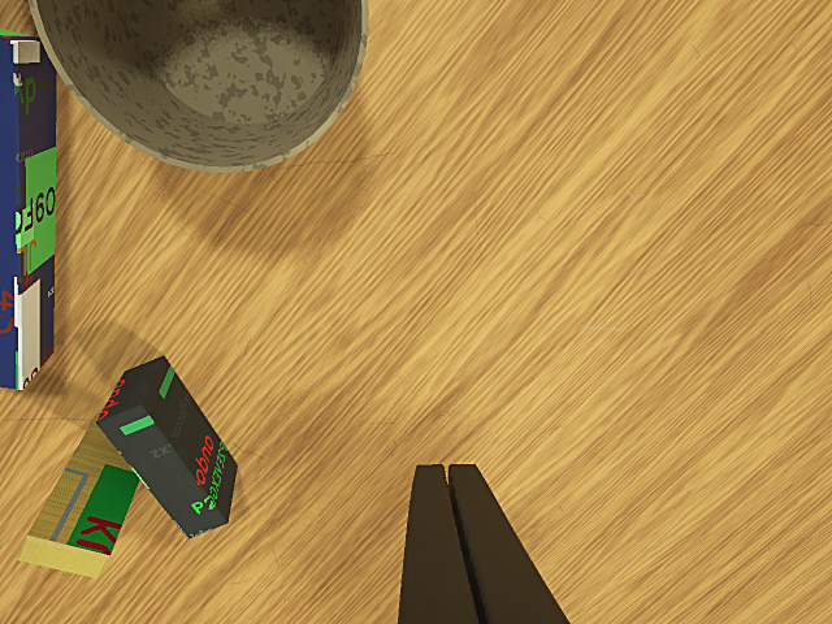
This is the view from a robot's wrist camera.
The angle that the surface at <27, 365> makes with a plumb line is 1 deg.
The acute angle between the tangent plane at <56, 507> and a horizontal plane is 90 deg.
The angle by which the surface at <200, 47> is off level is 0 deg.
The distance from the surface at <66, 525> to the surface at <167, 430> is 1.6 in.
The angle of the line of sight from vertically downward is 27 deg.
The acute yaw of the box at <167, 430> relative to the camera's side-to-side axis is 70 deg.
